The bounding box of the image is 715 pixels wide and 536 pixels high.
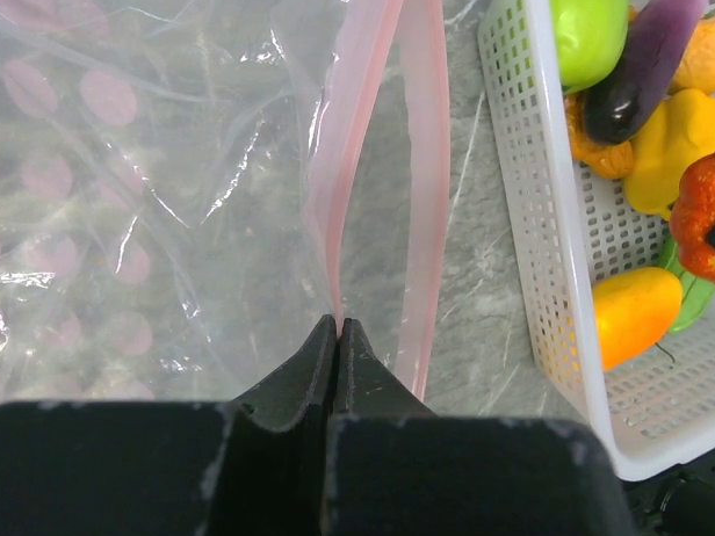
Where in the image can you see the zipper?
(331, 214)

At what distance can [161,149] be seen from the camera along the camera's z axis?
273mm

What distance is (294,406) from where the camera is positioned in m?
0.08

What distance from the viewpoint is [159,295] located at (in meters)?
0.28

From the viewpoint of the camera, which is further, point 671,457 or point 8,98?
point 671,457

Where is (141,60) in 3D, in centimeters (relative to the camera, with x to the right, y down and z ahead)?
(-12.6, -12.1, 26.5)

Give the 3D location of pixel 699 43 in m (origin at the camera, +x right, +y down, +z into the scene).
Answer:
(0.245, -0.161, 0.323)

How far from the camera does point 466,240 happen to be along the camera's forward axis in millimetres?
342

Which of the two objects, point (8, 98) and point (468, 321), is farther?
point (468, 321)

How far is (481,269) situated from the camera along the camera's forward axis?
1.142 feet

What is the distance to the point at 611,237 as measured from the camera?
0.38 metres

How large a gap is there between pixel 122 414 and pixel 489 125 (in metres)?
0.35

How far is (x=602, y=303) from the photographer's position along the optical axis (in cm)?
32.9

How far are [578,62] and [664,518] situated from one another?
1.367 ft

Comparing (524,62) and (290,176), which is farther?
(290,176)

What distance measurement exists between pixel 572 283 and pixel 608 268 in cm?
16.5

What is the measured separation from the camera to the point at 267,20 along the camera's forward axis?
0.933 ft

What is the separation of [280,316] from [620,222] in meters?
0.29
